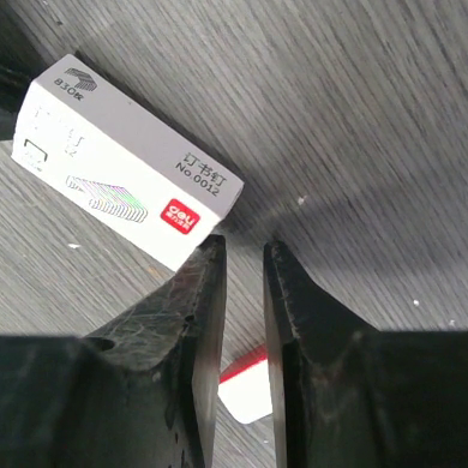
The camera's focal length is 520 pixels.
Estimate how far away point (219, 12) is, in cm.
11.2
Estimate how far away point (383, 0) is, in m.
0.100
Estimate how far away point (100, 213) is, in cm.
13.4
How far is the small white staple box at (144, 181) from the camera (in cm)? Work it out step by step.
True size ≈ 5.4 cm
Edge pixels: (27, 95), (212, 231)
Size in the image = √((212 - 27)² + (231 - 95)²) = 230 px
Distance from the camera = focal length · true size / size in the image = 520 · 5.4 / 230 = 12.2 cm
